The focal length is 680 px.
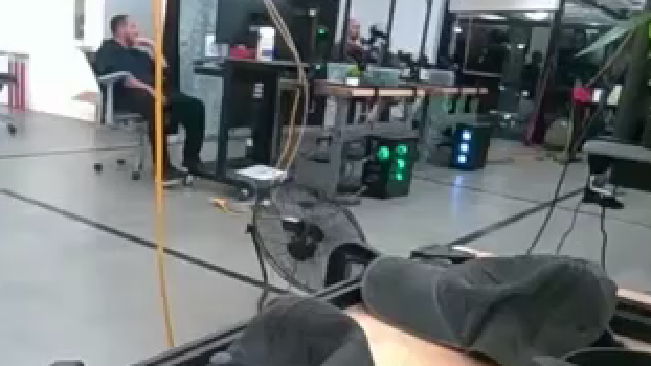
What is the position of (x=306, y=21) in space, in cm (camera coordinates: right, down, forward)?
(-13.5, -99.5, 439.8)

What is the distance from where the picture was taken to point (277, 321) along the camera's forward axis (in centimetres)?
46.7

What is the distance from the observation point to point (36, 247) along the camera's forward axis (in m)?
3.037

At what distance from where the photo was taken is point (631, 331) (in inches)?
27.97

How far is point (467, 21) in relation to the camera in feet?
18.178

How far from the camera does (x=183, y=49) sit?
4.653 meters

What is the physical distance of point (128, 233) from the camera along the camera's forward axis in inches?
131.84

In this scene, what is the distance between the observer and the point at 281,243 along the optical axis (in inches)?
116.37

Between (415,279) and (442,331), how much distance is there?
0.209 feet

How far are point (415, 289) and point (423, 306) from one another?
0.068 feet

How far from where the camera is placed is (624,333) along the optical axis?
0.712 metres

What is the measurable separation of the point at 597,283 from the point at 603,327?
0.037 metres

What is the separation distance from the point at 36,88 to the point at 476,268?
551.5 cm

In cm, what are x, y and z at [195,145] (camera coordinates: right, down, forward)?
(-91.1, -25.9, 471.4)

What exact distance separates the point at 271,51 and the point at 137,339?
2622mm

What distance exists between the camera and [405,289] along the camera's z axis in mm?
651

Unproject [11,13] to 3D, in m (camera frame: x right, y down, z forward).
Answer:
(-2.539, -1.376, 5.369)

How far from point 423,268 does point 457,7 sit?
5310 mm
